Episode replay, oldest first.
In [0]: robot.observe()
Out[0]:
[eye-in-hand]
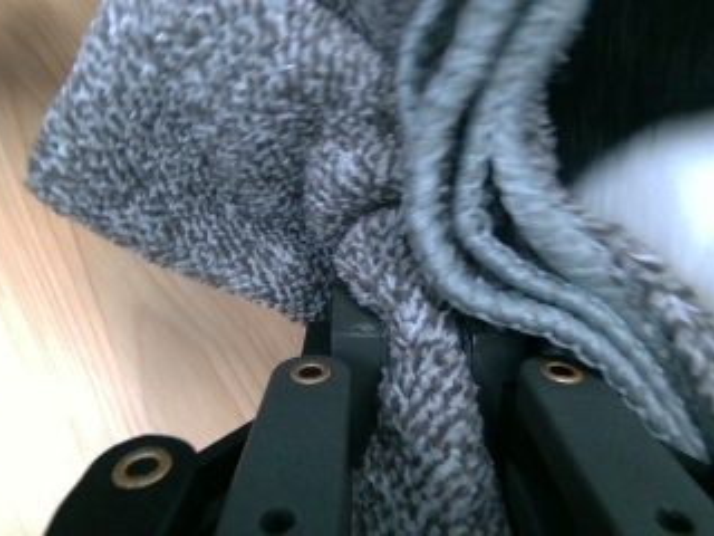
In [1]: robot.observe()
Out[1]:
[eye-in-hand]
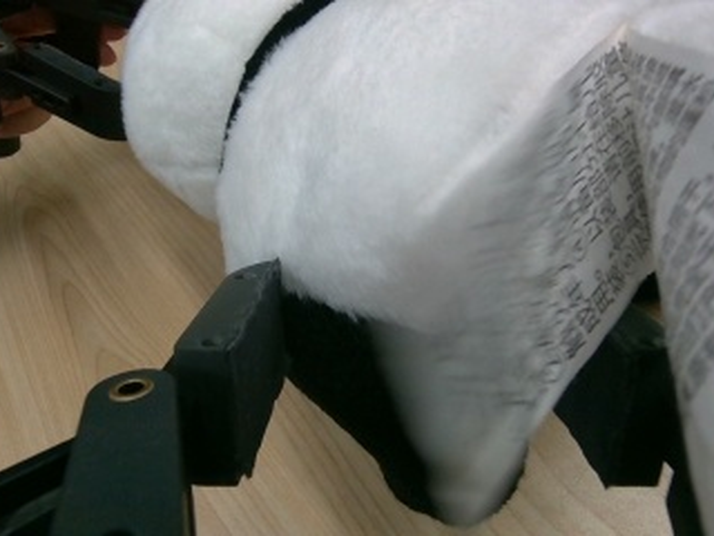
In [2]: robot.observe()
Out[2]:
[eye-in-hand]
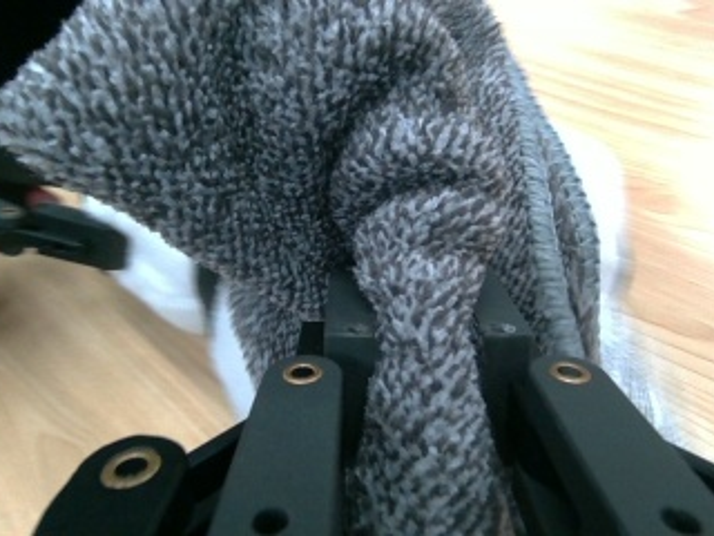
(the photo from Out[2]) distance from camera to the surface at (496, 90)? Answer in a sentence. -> The image puts the surface at (496, 90) at a depth of 11 centimetres.
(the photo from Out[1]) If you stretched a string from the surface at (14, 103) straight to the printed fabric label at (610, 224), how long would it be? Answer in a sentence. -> From the surface at (14, 103) to the printed fabric label at (610, 224) it is 26 centimetres.
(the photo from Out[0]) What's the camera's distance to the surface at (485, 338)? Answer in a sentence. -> The camera sees the surface at (485, 338) at a depth of 8 centimetres.
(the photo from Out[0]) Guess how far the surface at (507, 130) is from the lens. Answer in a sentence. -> From the lens, the surface at (507, 130) is about 7 centimetres away.
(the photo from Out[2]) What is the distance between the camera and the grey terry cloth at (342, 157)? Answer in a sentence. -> The depth of the grey terry cloth at (342, 157) is 8 centimetres.
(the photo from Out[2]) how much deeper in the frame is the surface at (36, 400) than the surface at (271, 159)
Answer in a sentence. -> Taking the surface at (271, 159) as the reference, the surface at (36, 400) is farther away by 17 centimetres.
